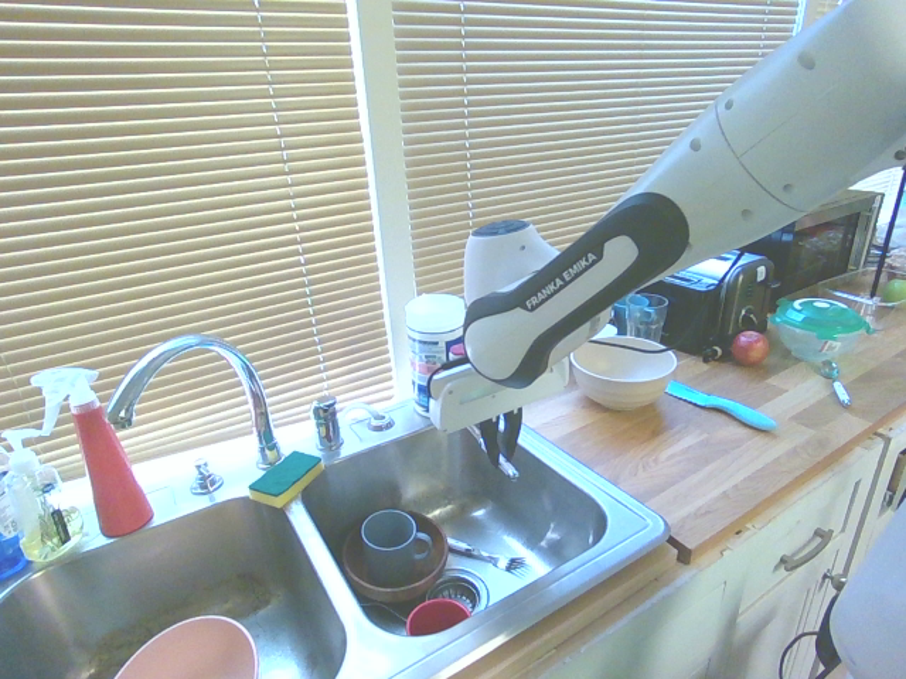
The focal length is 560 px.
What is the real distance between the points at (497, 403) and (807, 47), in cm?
49.3
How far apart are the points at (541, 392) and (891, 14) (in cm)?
52.6
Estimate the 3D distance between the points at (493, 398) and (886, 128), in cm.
48.3
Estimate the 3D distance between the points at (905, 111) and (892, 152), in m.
0.028
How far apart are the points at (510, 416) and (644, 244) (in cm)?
39.0
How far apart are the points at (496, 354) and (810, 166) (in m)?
0.287
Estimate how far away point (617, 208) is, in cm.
44.2
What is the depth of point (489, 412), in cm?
73.4
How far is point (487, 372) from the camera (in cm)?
55.9
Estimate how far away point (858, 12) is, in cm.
34.2
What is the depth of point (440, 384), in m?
0.695
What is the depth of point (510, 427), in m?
0.775
